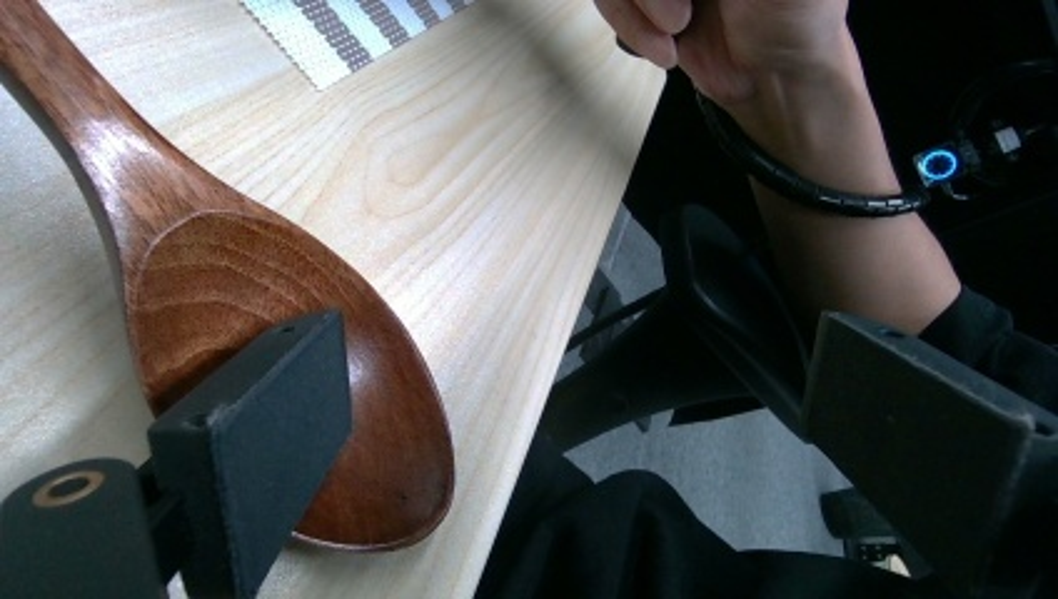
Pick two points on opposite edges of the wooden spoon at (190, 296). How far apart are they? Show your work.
Physical size ~ 2.7 cm
Endpoints: (135, 363), (265, 208)
Apparent size = sqrt((265 - 135)**2 + (363 - 208)**2) = 202 px
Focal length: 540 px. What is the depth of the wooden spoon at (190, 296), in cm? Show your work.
Depth = focal length * physical size / apparent size = 540 * 2.7 / 202 = 7.2 cm
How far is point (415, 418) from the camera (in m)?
0.094
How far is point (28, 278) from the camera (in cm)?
7.6
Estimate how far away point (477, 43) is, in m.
0.193
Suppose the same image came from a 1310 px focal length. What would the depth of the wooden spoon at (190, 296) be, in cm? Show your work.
Depth = focal length * physical size / apparent size = 1310 * 2.7 / 202 = 17.5 cm
